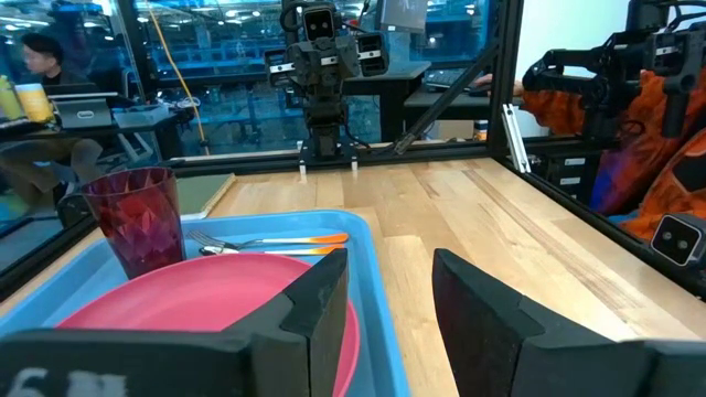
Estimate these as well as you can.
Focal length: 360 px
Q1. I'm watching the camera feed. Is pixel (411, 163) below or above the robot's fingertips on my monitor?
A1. Above.

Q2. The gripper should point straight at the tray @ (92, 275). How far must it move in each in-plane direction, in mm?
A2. left 318 / down 165

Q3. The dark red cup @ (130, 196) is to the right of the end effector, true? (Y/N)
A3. N.

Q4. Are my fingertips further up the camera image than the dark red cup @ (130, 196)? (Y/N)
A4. N.

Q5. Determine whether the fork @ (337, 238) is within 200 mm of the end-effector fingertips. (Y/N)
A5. N.

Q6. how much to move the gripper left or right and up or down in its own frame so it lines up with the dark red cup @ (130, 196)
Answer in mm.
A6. left 244 / down 65

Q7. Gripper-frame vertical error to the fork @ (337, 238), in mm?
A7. down 150

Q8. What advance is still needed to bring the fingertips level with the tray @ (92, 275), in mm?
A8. 259

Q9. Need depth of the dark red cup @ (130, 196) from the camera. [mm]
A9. 365

